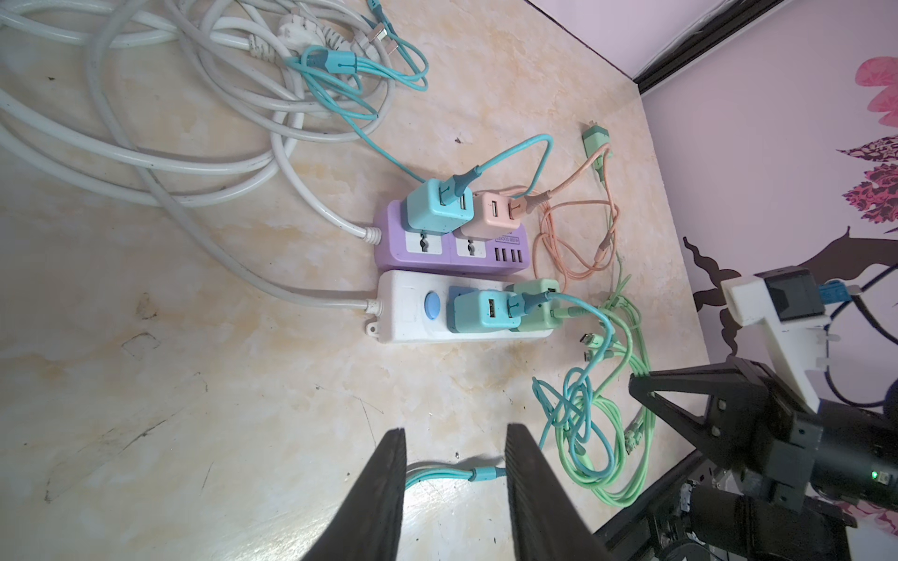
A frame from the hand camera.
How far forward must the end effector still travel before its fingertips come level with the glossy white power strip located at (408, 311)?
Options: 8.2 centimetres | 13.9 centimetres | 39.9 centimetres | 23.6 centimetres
13.9 centimetres
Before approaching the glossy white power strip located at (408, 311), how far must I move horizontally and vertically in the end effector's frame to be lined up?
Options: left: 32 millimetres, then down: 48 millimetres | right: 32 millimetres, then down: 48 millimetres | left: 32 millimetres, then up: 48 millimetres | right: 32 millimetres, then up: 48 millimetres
left: 32 millimetres, then down: 48 millimetres
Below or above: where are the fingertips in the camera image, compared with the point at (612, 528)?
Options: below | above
above
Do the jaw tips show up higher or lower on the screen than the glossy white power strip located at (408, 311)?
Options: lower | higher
lower
